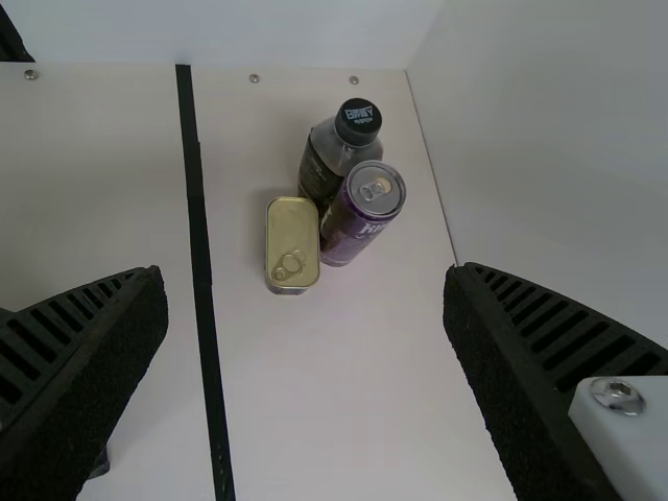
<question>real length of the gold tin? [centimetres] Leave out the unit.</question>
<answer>10.3</answer>
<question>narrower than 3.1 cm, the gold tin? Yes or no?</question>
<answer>no</answer>
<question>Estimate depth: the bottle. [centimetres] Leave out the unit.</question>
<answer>38.1</answer>
